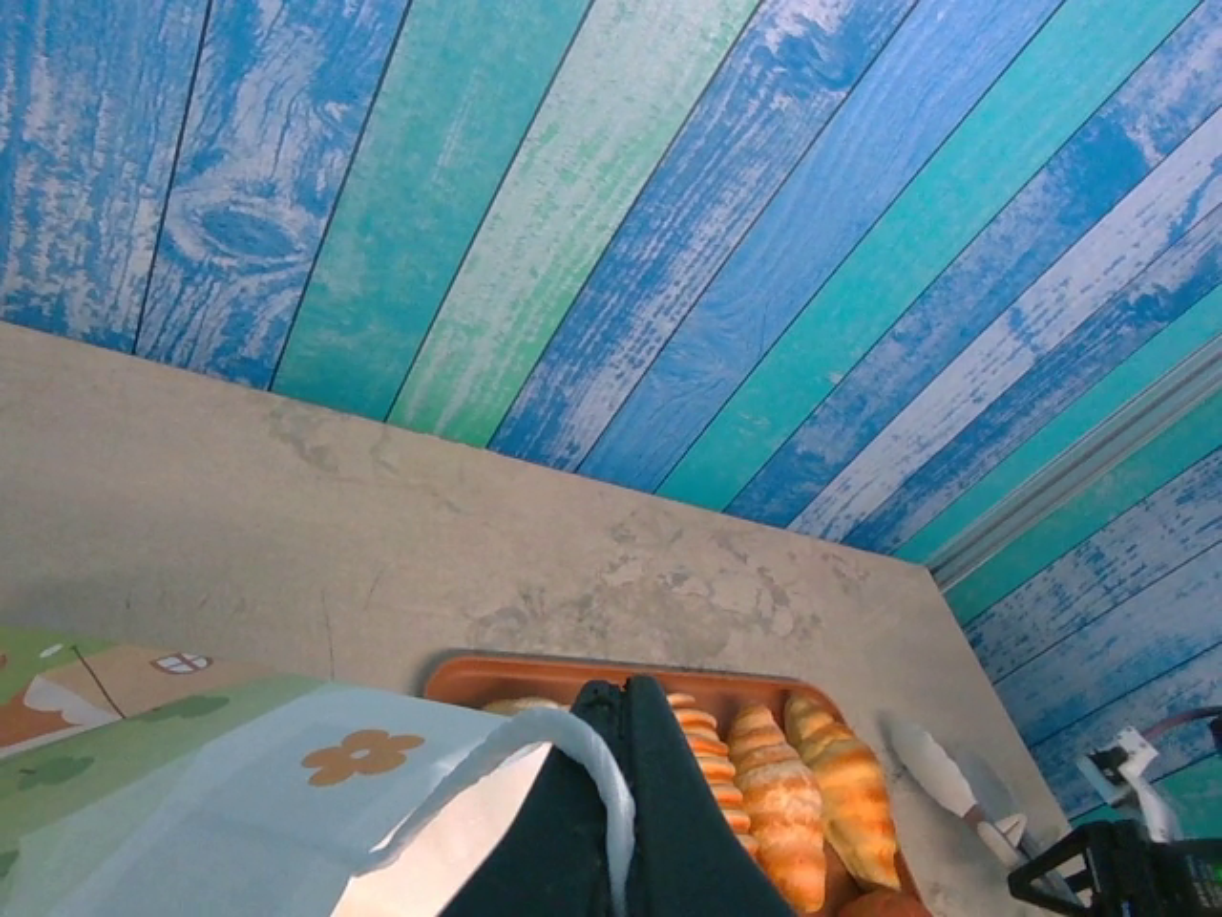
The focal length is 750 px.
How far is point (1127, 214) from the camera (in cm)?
64.2
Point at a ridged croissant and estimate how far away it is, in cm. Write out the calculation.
Location: (778, 788)
Opposite edges: (750, 818), (820, 797)
Apparent size = √((820 - 750)² + (818 - 797)²) = 73 px
Real size ≈ 5.2 cm
Distance from the camera = focal length · real size / apparent size = 750 · 5.2 / 73 = 53.4 cm
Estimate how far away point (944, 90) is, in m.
0.53
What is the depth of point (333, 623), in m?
0.47
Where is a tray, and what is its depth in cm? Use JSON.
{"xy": [478, 679], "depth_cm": 49.1}
